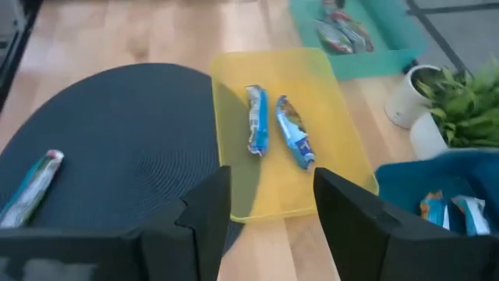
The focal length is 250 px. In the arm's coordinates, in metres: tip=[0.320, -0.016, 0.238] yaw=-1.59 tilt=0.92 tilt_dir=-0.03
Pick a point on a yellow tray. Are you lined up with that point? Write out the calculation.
Yellow tray: pixel (273, 186)
Going straight down, the gripper lands at: (257, 257)
Gap right in the image ≈ 0.023 m
Gap up in the image ≈ 0.094 m
Image right, in the arm's axes = (cos(yaw), sin(yaw)) = (cos(-1.59), sin(-1.59)) = (-0.019, -1.000)
Image up, in the arm's axes = (-sin(yaw), cos(yaw)) = (1.000, -0.019)
Move = gap right * image right + gap up * image up = 0.023 * (-0.019, -1.000) + 0.094 * (1.000, -0.019) = (0.094, -0.025) m
Target = tip + move = (0.320, -0.016) + (0.094, -0.025) = (0.414, -0.041) m
Length of the move = sqrt(0.094^2 + (-0.025)^2) = 0.097 m
Lined up (within 0.02 m)? 0.097 >= 0.02, so no
